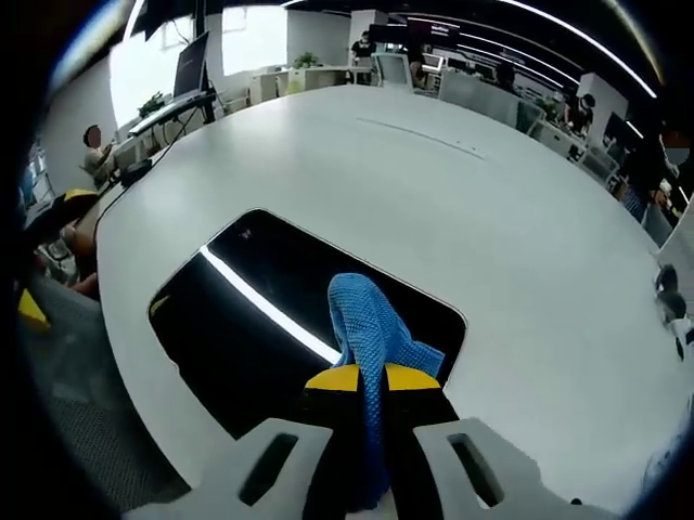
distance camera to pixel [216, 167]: 29.5 centimeters
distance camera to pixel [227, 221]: 21.1 centimeters
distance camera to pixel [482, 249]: 20.3 centimeters
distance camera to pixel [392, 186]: 26.0 centimeters
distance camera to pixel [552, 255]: 20.9 centimeters
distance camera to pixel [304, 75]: 258.2 centimeters
